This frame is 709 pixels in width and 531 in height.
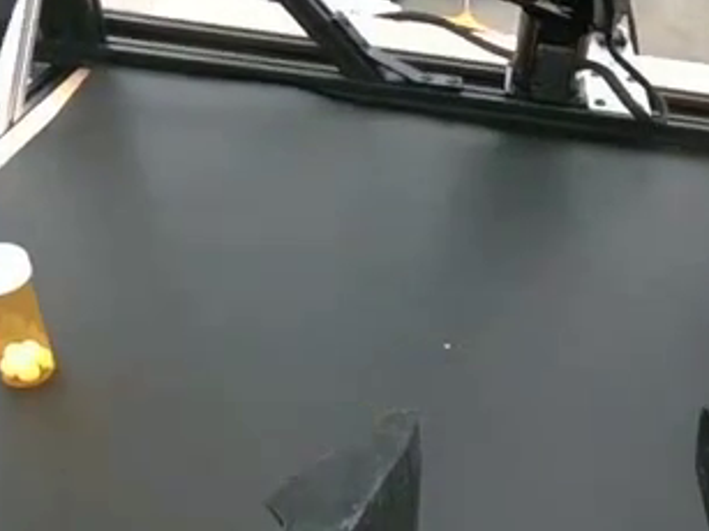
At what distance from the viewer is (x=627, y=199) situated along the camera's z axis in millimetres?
494

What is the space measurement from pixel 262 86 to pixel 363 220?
186 millimetres

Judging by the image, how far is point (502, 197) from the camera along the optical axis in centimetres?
49.0

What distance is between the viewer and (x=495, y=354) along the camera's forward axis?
14.84 inches

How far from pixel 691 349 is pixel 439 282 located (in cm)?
14.4

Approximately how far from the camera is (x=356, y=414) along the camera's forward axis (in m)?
0.345

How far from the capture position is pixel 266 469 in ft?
1.055

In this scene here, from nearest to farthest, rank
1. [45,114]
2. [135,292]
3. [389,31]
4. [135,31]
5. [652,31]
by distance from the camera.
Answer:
[135,292], [45,114], [135,31], [389,31], [652,31]

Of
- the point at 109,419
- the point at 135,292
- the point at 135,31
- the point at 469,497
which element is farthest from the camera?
the point at 135,31

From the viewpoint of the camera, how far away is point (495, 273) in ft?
1.403

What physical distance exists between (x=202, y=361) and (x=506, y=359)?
0.149 metres

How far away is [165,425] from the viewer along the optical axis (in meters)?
0.341

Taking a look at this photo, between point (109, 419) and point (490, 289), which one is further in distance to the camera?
point (490, 289)

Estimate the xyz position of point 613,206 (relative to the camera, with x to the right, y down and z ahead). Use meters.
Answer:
(0.175, -0.040, 0.486)

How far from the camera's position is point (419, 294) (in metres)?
0.411

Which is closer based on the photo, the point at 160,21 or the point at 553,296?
the point at 553,296

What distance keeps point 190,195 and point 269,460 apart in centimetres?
20.8

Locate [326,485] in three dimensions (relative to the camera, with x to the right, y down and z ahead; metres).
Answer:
(-0.003, 0.023, 0.078)

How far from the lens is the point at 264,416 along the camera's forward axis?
0.344 m

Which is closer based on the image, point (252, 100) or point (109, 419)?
point (109, 419)

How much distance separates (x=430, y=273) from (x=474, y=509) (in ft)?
0.510

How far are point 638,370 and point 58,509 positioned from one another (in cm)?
27.1

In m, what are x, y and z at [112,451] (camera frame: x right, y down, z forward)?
(-0.099, 0.078, 0.330)
